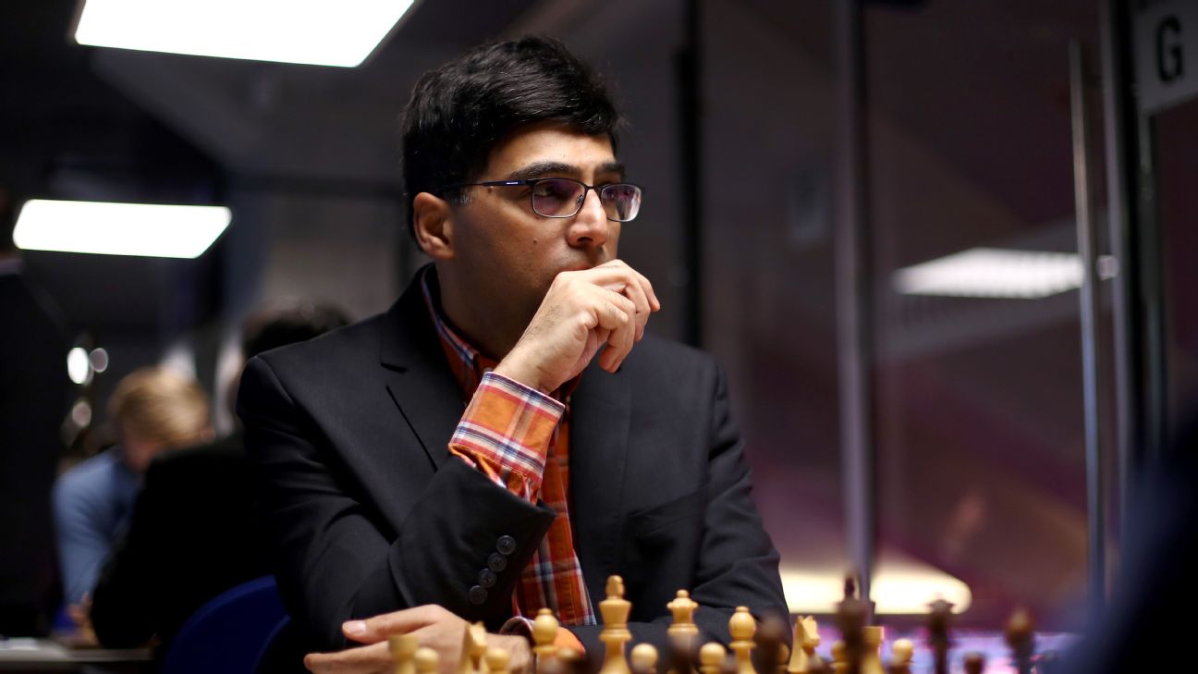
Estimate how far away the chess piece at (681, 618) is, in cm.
110.1
